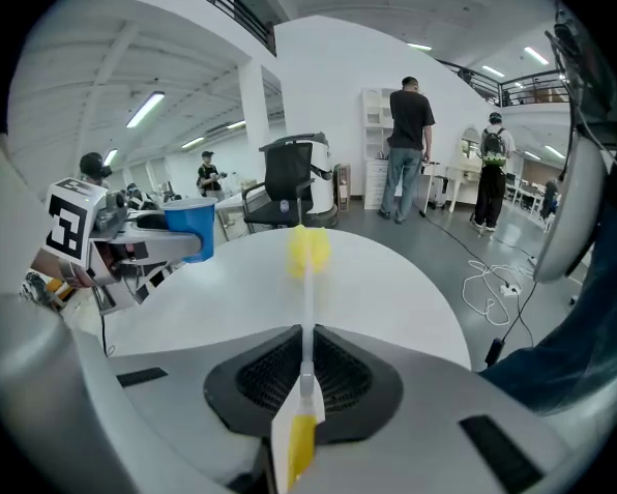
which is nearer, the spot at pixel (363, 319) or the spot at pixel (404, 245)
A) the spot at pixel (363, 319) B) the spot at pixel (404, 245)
A)
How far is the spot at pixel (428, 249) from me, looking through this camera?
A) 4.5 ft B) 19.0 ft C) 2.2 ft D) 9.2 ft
A)
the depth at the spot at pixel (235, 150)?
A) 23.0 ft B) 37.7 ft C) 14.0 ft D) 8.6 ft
C)
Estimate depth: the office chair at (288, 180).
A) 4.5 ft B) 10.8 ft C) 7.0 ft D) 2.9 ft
A)
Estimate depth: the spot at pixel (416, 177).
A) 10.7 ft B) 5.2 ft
B)
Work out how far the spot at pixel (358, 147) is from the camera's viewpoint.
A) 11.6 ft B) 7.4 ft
B)
